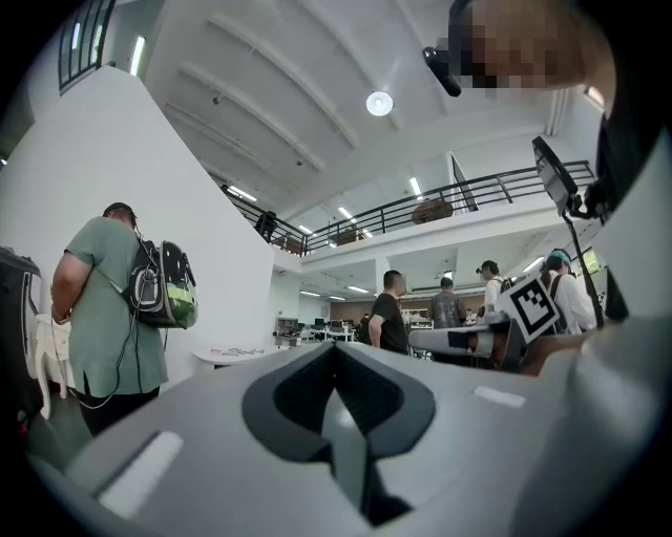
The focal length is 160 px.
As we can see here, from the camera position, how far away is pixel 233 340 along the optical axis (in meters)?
1.573

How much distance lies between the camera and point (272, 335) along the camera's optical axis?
4850mm

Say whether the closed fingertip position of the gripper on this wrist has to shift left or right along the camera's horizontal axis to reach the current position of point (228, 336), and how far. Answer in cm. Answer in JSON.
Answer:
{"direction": "left", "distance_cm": 122.2}

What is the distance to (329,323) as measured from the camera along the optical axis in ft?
24.456

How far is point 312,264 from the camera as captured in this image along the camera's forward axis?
4.402 meters

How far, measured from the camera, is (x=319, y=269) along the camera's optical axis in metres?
4.202

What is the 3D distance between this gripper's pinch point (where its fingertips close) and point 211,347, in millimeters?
1864

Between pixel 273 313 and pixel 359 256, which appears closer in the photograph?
pixel 359 256

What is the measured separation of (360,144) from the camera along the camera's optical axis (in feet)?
14.643

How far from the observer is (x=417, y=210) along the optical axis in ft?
10.807

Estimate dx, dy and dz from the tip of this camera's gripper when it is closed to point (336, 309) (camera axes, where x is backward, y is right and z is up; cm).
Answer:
(-794.6, 8.3, -206.8)

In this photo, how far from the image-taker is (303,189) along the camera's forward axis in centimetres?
590.2

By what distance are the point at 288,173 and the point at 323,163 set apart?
1.449m

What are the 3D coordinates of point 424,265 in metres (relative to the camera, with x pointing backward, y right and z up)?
(-3.743, 2.300, 0.082)

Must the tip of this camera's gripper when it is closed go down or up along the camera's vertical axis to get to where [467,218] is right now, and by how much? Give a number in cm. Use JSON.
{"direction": "up", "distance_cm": 94.3}

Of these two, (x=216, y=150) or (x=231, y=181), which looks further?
(x=231, y=181)

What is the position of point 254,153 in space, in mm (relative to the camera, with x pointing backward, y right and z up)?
(-4546, -2837, 4107)

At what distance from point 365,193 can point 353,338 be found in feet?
21.441

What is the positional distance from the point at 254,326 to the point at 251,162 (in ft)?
19.453

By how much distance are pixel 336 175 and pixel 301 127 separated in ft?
6.405

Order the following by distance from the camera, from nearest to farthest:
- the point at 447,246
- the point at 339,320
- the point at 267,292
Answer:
the point at 267,292
the point at 447,246
the point at 339,320

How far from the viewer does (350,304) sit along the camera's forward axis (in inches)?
306.49

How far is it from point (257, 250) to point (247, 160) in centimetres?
509.2

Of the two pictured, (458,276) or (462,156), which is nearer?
(462,156)

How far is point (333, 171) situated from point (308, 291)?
4.946 meters

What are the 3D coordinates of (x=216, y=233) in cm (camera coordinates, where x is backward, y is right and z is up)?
(-160.7, -139.5, 42.5)

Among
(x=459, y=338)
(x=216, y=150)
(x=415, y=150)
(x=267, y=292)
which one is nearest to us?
(x=459, y=338)
